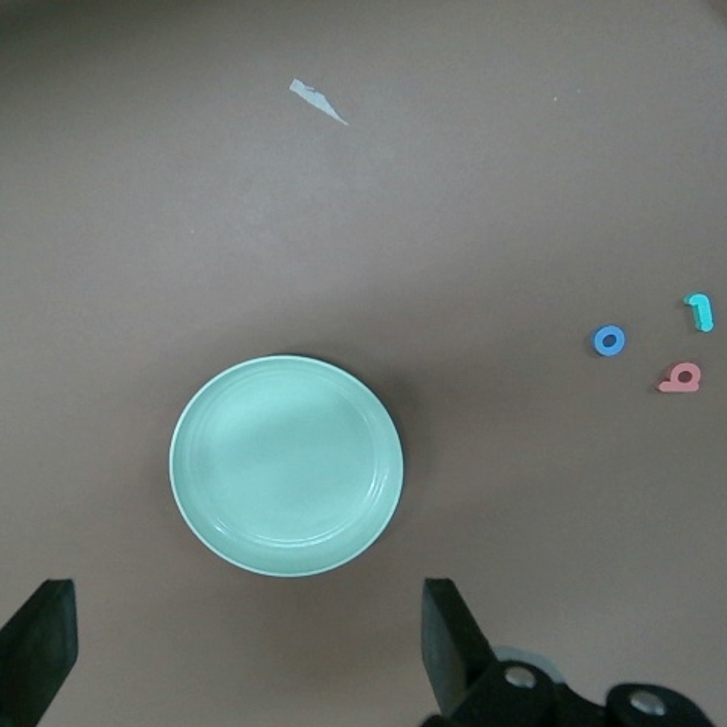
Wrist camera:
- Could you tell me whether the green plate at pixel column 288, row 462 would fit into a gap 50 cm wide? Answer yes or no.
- yes
